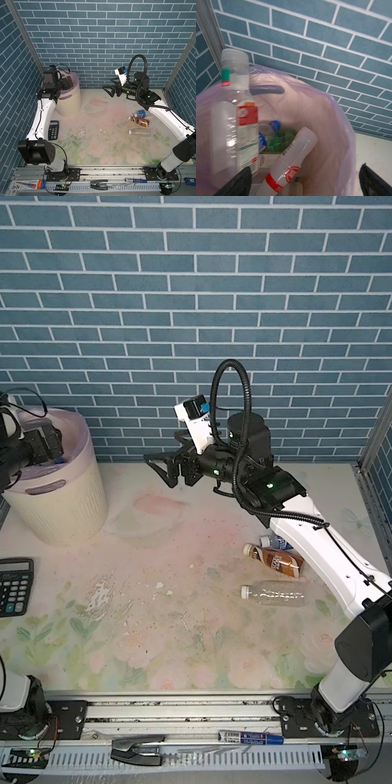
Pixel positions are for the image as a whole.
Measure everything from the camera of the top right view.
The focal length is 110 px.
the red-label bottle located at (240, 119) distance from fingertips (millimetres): 124
